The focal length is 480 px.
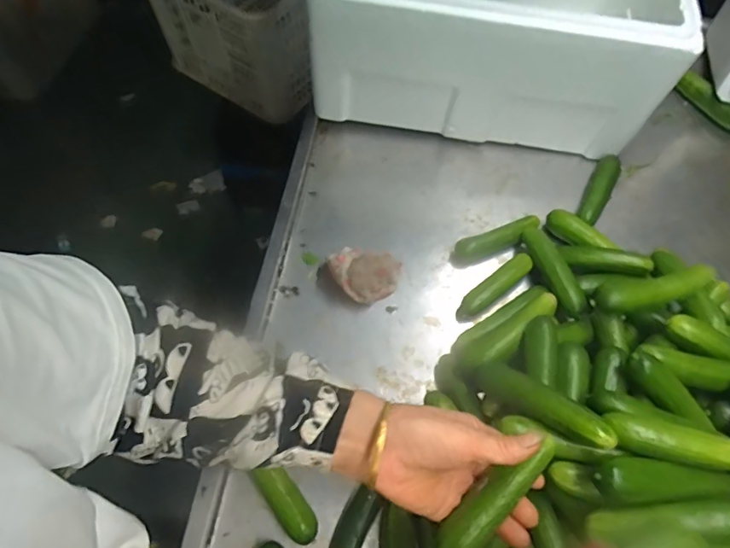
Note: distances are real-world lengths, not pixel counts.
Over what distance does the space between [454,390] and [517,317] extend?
10.6cm

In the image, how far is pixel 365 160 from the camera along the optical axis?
70.0 centimetres

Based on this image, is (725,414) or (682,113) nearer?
(725,414)

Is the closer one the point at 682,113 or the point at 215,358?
the point at 215,358

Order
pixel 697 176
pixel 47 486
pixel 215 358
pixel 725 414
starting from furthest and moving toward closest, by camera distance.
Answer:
pixel 697 176 > pixel 725 414 > pixel 215 358 > pixel 47 486

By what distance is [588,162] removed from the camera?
0.697 m

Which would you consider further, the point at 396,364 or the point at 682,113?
the point at 682,113

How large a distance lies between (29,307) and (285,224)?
0.369 m

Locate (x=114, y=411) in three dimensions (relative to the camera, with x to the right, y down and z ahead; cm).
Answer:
(-16.8, 9.3, 32.4)

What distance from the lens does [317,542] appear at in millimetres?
470

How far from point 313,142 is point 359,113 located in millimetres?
77

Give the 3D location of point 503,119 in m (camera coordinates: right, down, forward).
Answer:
(0.193, -0.216, 0.671)

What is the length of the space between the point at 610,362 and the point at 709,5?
656mm

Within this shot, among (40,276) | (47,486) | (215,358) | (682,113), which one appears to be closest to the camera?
(47,486)

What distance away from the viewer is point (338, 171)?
68.8cm

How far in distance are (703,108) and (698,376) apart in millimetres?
504

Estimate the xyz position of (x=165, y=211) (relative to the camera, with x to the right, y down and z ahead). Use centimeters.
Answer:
(-62.7, -19.7, 151.4)

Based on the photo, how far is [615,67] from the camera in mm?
567

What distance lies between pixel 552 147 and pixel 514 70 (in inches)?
5.75

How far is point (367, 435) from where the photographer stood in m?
0.330

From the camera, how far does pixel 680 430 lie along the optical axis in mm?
392

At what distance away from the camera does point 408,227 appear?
664mm

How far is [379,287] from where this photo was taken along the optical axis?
1.859 ft
